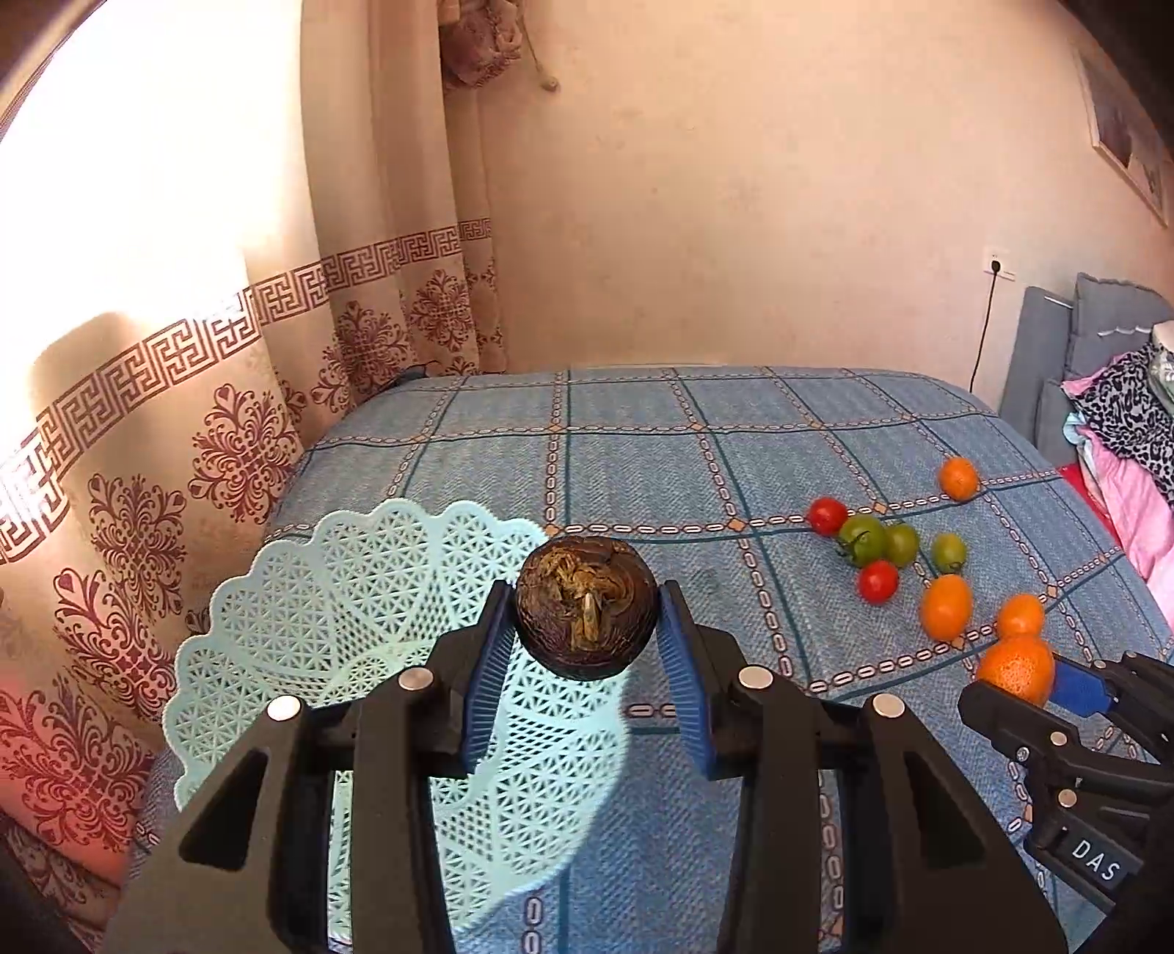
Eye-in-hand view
> Tell me how wide the dark brown round fruit located at (585, 591) is.
35 mm
> dist the dark brown round fruit located at (585, 591) to the blue patterned cloth located at (703, 468)?
263 mm
> Which is farther from the spot the photo was taken from, the dark brown round fruit located at (585, 591) or the pale blue lattice basket located at (332, 614)?
The pale blue lattice basket
